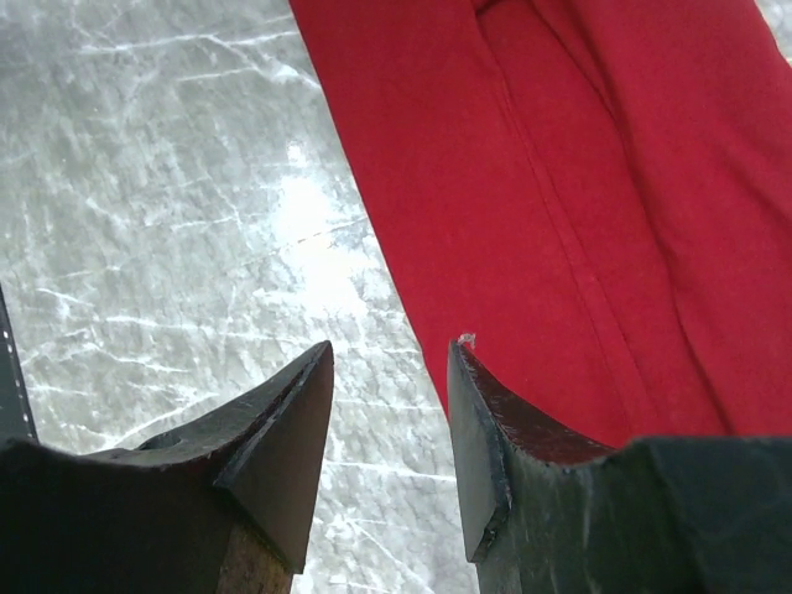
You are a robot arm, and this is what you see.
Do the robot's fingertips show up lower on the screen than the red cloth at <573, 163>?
yes

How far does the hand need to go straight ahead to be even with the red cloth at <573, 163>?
16.0 centimetres

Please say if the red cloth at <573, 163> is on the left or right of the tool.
right

